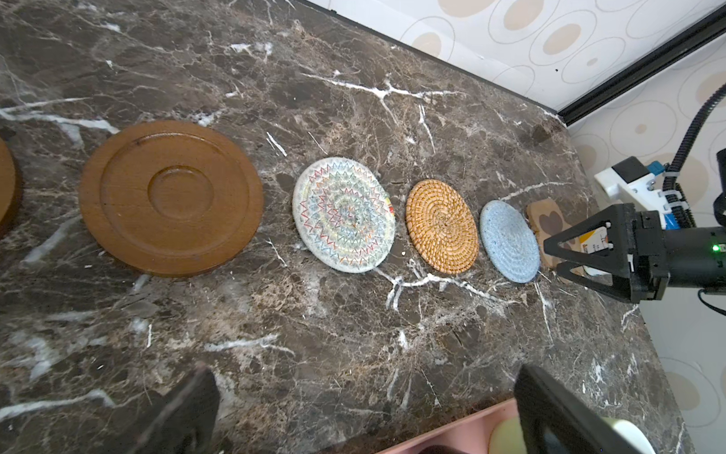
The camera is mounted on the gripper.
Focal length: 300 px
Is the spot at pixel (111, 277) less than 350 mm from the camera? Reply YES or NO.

YES.

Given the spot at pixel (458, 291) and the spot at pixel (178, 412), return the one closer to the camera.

The spot at pixel (178, 412).

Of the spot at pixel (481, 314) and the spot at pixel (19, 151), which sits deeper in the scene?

The spot at pixel (481, 314).

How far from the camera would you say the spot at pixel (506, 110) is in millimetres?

525 mm.

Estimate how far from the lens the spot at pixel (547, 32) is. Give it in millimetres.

496 mm.

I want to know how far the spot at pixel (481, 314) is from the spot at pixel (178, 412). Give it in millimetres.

317 mm.

